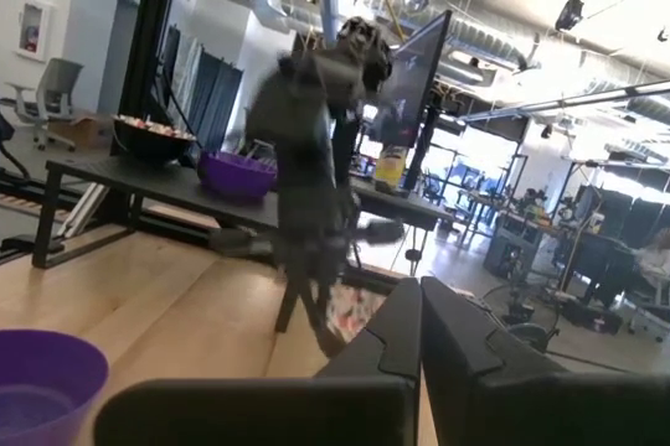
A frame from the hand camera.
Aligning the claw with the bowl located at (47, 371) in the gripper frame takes 27.3 cm to the left and 16.2 cm down.
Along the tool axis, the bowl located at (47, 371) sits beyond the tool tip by 15.9 cm.
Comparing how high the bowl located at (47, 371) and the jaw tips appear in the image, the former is lower.
